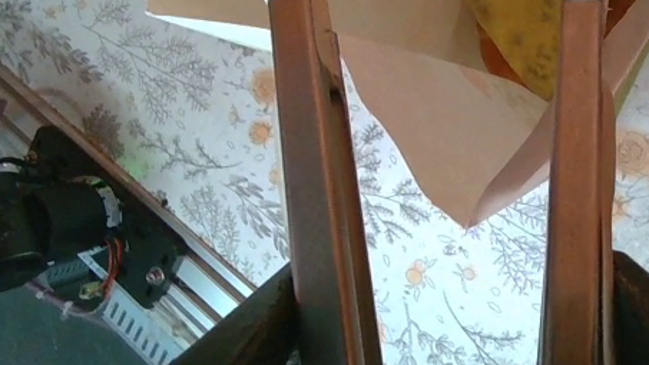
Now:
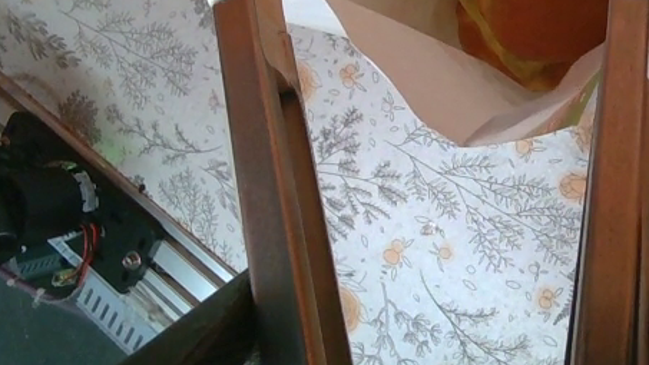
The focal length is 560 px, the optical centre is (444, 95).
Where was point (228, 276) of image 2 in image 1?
[249, 292]
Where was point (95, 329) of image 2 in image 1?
[121, 343]
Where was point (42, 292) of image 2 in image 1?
[70, 305]
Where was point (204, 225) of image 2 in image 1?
[225, 241]
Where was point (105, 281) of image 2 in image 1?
[130, 295]
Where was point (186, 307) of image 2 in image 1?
[210, 322]
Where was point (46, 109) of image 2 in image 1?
[71, 123]
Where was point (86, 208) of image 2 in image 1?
[110, 223]
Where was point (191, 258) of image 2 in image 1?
[213, 274]
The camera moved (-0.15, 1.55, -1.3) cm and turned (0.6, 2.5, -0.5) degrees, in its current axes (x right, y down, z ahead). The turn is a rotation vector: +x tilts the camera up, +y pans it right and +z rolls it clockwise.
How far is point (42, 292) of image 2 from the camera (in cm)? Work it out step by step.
In image 1: (70, 305)
Lens distortion: too large to triangulate
Estimated depth ≈ 51.9 cm
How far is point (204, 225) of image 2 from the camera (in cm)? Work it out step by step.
In image 1: (225, 241)
Lens distortion: small
Corrected for the turn = (225, 241) rotated by (-0.6, -2.5, 0.5) degrees = (194, 248)
Shift in y = 248 − 225 = 23 px
Pixels from centre = 248 − 95 = 153 px
Depth = (focal length × move down − pixels from centre × move ahead) ÷ shift = (560 × 1.55 − 153 × (-1.3)) ÷ 23 = (868 − (-198.9)) ÷ 23 = 1066.9 ÷ 23 = 46.4 cm
